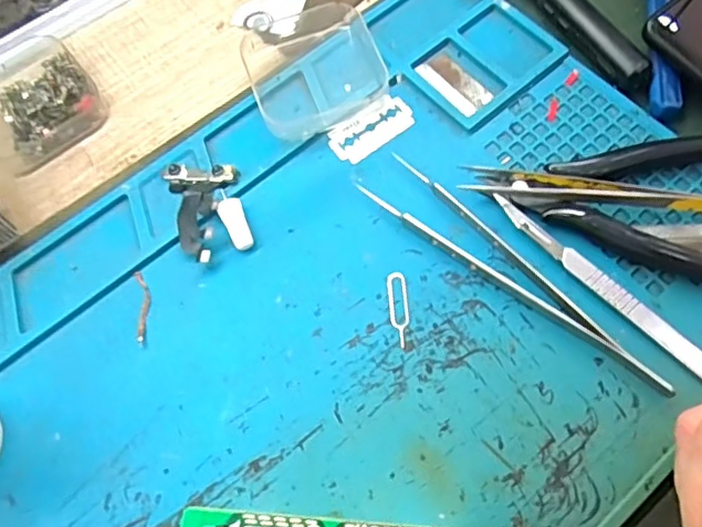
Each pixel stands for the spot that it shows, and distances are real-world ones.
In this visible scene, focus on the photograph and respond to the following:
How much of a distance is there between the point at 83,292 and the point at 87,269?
0.037 feet

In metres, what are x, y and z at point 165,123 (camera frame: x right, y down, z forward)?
(-0.093, -0.070, 0.327)

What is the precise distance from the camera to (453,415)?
25.0cm

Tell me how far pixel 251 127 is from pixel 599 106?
0.549ft

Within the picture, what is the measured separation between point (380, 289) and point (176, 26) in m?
0.193

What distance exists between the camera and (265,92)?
31.6 centimetres

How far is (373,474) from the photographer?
24.6 cm

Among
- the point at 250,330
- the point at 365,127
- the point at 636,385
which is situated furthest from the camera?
the point at 365,127

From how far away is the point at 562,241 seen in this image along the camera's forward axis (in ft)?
0.887

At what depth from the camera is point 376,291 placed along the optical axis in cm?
27.4

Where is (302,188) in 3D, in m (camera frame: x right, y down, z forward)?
(-0.022, -0.035, 0.299)

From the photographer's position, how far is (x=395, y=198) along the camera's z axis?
11.45 inches

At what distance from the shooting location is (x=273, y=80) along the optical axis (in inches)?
12.56

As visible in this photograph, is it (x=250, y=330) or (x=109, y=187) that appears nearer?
(x=250, y=330)

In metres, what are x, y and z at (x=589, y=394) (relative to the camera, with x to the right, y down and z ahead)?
(0.095, 0.052, 0.248)

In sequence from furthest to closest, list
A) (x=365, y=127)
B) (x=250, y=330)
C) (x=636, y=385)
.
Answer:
1. (x=365, y=127)
2. (x=250, y=330)
3. (x=636, y=385)

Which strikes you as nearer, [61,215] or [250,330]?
[250,330]

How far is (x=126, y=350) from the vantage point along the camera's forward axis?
0.275m

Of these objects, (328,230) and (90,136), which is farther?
(90,136)

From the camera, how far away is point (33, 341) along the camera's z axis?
0.923ft

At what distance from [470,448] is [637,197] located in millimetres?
130

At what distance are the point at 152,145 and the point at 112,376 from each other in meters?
0.117

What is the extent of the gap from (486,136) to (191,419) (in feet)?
0.595
